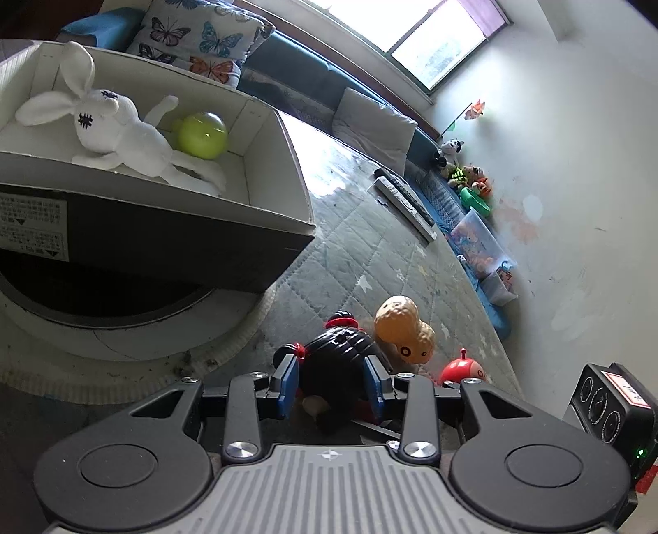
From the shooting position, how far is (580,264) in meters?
1.46

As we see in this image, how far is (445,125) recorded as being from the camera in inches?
93.72

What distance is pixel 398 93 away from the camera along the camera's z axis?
92.30 inches

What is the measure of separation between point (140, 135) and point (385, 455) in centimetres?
25.2

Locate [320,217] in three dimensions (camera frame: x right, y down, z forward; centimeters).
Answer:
(-1.3, -8.3, 34.8)

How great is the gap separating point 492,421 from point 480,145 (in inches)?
103.76

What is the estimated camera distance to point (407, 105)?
2.25 metres

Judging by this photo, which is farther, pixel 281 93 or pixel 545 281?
pixel 545 281

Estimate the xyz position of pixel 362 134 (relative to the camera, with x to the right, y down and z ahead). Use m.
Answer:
(0.192, -0.982, 1.761)

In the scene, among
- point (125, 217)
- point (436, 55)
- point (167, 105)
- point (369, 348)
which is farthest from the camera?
point (436, 55)

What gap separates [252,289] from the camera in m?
0.22

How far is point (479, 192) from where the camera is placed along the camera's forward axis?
202.7 cm

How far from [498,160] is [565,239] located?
0.83m

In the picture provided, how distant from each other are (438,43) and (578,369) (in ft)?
9.76

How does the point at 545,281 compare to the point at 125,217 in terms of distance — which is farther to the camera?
the point at 545,281

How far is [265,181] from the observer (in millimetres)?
257

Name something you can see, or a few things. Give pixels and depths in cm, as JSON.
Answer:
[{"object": "white rabbit", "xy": [112, 127], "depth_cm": 16.1}, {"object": "green ball", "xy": [202, 134], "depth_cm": 22.1}, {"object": "round raised disc", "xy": [123, 341], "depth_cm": 14.1}, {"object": "open shoebox", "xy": [271, 165], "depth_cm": 25.6}]

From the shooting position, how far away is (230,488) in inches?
1.96
